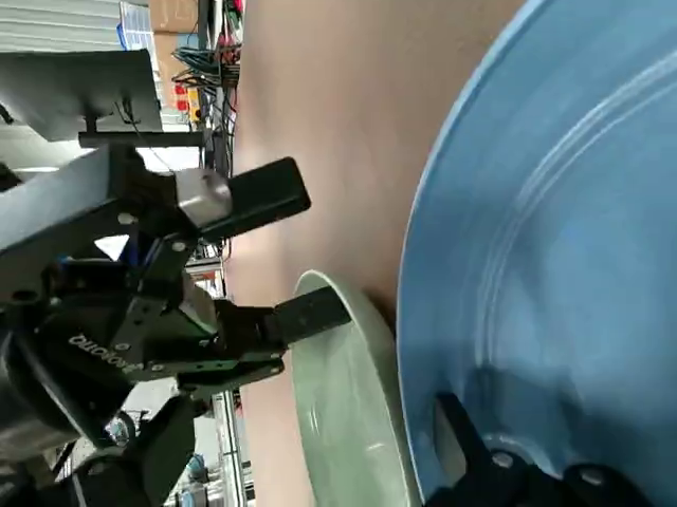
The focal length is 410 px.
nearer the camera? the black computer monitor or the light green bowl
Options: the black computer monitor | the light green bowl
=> the light green bowl
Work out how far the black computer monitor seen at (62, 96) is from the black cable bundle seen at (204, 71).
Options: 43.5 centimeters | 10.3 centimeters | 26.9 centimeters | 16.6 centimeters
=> 43.5 centimeters
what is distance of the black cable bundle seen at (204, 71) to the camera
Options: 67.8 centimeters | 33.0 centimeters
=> 67.8 centimeters
